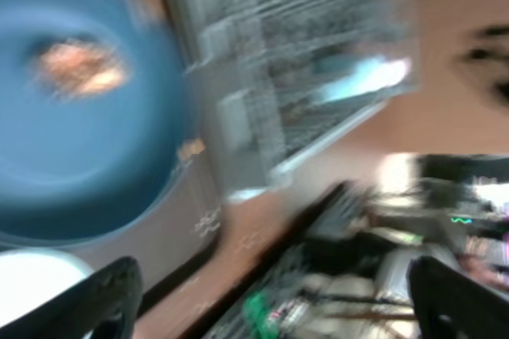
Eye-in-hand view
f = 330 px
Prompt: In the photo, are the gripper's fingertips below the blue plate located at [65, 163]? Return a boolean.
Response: True.

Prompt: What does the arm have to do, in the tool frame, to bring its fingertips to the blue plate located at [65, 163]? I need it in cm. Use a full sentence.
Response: Using the gripper's own axes, the move from the fingertips to the blue plate located at [65, 163] is 17.6 cm to the left, 5.1 cm down and 17.1 cm forward.

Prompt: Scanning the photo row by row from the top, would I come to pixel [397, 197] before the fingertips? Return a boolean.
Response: True.

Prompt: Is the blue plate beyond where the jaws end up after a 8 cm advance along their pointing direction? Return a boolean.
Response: true

